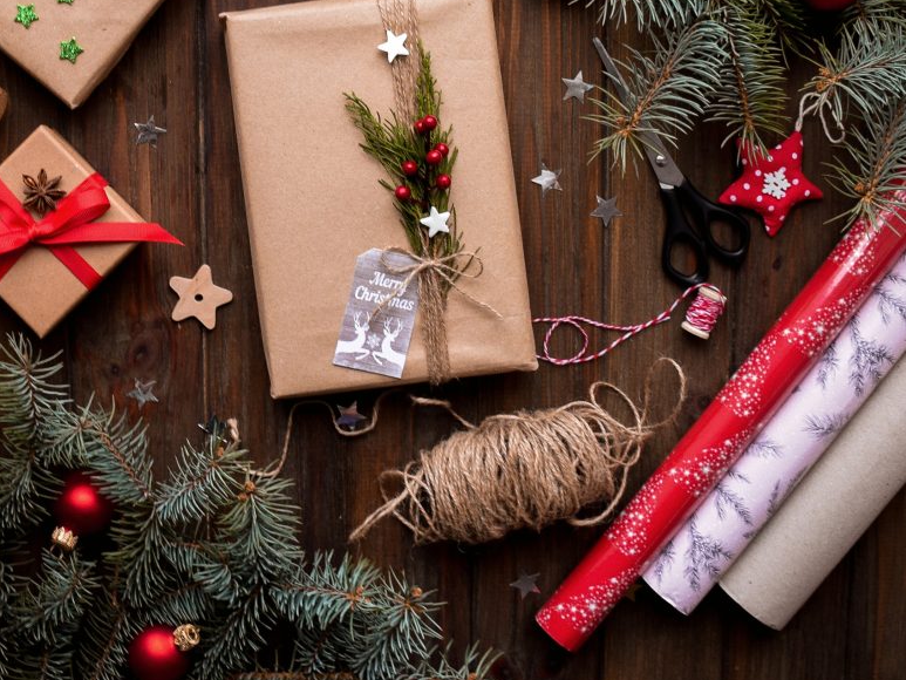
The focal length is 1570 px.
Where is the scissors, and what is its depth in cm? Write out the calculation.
Position in the image: (683, 205)
Opposite edges: (594, 40), (729, 263)
Apparent size = √((729 - 594)² + (263 - 40)²) = 261 px
Actual size ≈ 17.1 cm
Depth = focal length × actual size / apparent size = 1570 × 17.1 / 261 = 102.9 cm
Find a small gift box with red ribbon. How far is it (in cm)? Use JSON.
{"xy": [42, 230], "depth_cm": 97.9}
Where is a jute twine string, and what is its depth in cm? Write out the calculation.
Position in the image: (522, 468)
Opposite edges: (352, 532), (679, 410)
Apparent size = √((679 - 352)² + (532 - 410)²) = 349 px
Actual size ≈ 21.7 cm
Depth = focal length × actual size / apparent size = 1570 × 21.7 / 349 = 97.6 cm
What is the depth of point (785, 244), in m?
1.032
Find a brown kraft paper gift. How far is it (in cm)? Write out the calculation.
Position in the image: (345, 191)
Opposite edges: (338, 0), (402, 381)
Apparent size = √((402 - 338)² + (381 - 0)²) = 386 px
Actual size ≈ 24.5 cm
Depth = focal length × actual size / apparent size = 1570 × 24.5 / 386 = 99.7 cm
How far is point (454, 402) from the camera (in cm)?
102.5
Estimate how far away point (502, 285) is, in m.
0.991
